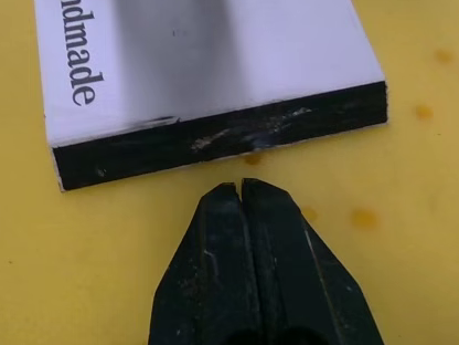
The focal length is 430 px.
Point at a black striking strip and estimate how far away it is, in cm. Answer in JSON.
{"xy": [175, 145], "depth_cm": 10.6}
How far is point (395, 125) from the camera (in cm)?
11.5
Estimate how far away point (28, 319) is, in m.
0.090
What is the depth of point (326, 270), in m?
0.070
